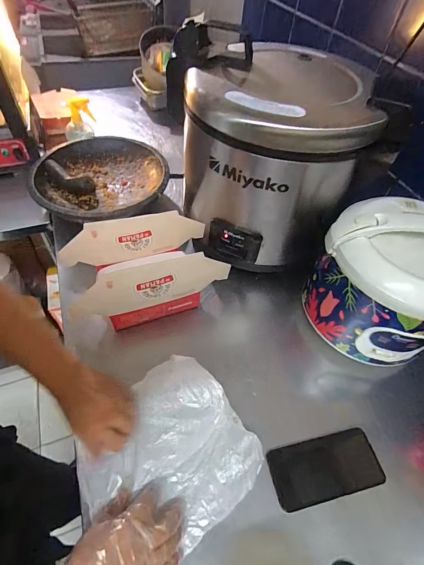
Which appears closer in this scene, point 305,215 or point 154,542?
point 154,542

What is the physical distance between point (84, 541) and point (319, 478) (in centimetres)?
33.3

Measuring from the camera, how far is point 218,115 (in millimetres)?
486

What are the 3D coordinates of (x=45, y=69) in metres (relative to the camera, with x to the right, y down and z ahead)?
(-0.768, -0.989, 1.386)

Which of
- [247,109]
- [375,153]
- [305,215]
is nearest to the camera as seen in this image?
[247,109]

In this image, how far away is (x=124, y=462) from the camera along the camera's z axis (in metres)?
0.479

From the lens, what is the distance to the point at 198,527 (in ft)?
1.456

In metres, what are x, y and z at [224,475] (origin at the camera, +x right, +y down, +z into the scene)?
(0.018, 0.290, 0.482)

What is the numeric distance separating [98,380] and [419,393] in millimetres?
666

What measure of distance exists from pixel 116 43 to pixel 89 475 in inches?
67.97

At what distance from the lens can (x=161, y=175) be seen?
0.825 m

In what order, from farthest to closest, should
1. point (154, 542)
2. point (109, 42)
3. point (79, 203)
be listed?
point (109, 42), point (79, 203), point (154, 542)

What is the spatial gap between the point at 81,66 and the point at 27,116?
756 mm

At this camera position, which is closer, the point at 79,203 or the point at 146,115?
the point at 79,203

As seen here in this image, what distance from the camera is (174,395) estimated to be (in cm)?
53.3

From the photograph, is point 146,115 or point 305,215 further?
point 146,115

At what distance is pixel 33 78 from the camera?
1035mm

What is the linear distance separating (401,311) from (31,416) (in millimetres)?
1310

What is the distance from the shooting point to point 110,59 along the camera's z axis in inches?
54.45

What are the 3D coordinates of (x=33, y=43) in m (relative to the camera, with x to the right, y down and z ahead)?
(-0.868, -1.168, 1.455)

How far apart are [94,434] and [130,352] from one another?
1.130ft

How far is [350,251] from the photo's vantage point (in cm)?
49.0

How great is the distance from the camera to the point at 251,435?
0.490 m
